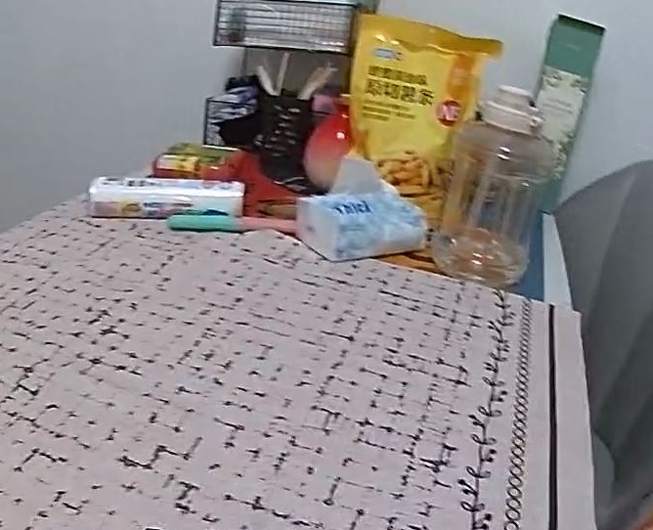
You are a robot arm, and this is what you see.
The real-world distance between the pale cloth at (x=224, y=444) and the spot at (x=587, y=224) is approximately 813 millimetres.
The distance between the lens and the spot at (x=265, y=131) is 1030 millimetres.
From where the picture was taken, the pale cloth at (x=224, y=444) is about 398 millimetres away.
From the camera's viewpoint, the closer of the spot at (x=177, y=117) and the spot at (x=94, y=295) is the spot at (x=94, y=295).
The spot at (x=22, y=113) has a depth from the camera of 1402 millimetres.
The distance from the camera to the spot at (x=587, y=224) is 985 millimetres.
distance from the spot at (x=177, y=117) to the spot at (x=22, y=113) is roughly 493 millimetres
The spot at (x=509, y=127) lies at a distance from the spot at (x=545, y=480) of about 390 millimetres.
